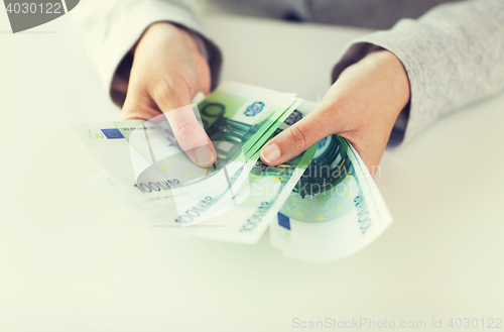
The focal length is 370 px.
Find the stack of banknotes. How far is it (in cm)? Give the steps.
Pixel: (238, 179)
Endpoints: (75, 133), (389, 212)
Apparent size = √((389 − 75)² + (212 − 133)²) = 324 px
Actual size ≈ 23.0 cm
Depth = focal length × actual size ÷ apparent size = 370 × 23.0 ÷ 324 = 26.3 cm
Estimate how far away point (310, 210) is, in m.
0.261
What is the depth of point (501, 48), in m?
0.350
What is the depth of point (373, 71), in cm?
29.7
